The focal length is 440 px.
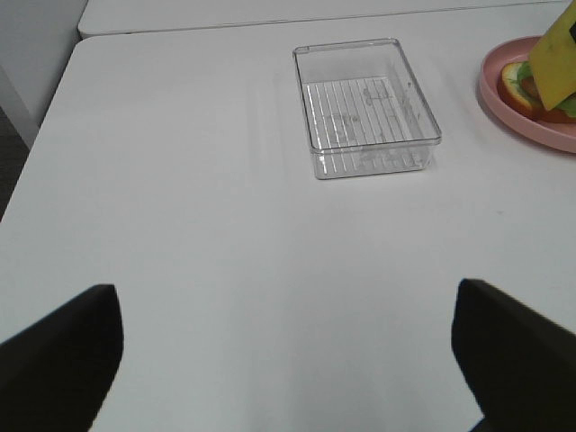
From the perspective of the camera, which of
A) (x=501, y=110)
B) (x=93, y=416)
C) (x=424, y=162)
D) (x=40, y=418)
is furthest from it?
(x=501, y=110)

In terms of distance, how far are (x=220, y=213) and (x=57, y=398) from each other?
36.6cm

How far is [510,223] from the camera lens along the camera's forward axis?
1.429ft

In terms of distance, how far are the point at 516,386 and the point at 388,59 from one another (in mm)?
529

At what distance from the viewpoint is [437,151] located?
50.2 centimetres

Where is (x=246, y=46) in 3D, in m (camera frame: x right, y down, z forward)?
(-0.059, -0.219, 0.652)

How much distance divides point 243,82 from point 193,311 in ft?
1.086

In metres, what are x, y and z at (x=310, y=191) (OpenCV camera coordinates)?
(0.026, -0.005, 0.470)

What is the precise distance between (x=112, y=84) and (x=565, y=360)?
2.040ft

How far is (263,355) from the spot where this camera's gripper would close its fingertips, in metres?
0.258

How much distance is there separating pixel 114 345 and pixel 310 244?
12.55 inches

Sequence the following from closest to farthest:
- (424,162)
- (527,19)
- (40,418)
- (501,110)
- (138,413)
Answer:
(40,418)
(138,413)
(424,162)
(501,110)
(527,19)

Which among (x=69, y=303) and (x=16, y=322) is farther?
(x=16, y=322)

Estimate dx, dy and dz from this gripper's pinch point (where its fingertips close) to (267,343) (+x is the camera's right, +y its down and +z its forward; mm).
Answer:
(-15, 89, 244)

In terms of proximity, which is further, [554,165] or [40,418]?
[554,165]

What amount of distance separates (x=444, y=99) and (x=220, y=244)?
33.8 cm

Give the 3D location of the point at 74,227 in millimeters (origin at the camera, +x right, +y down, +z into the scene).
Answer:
(-213, 31, 449)

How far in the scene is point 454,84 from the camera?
22.79 inches

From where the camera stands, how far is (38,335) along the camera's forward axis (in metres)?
0.089

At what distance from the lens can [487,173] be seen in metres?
0.479

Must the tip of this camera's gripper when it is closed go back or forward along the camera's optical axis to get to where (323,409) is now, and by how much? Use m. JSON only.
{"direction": "forward", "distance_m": 0.210}

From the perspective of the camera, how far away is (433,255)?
0.415 meters

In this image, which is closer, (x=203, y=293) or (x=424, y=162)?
(x=203, y=293)

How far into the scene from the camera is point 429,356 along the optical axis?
354 millimetres

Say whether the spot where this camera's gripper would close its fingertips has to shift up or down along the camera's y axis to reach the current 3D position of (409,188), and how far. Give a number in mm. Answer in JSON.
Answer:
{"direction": "up", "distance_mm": 40}

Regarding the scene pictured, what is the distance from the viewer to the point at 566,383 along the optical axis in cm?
7.7

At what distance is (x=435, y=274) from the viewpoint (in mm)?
402
